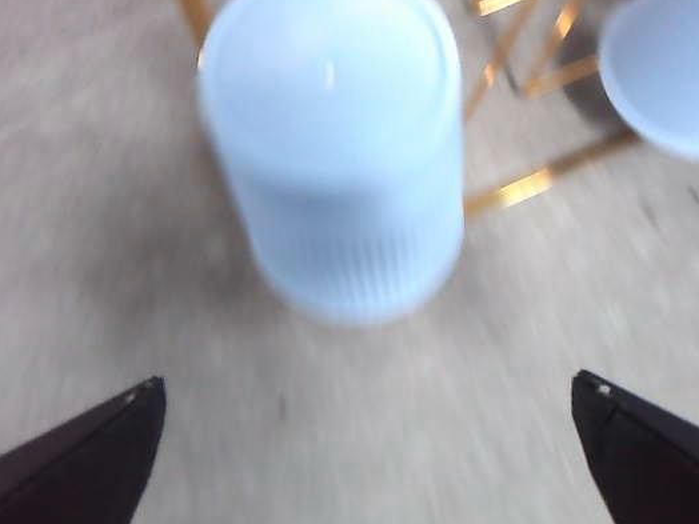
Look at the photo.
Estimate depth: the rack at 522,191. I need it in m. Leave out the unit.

0.287

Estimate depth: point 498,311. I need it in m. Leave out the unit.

0.273

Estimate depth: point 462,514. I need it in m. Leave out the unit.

0.253

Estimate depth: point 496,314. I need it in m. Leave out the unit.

0.273

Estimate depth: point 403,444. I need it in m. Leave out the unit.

0.259

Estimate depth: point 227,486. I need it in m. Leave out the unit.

0.254

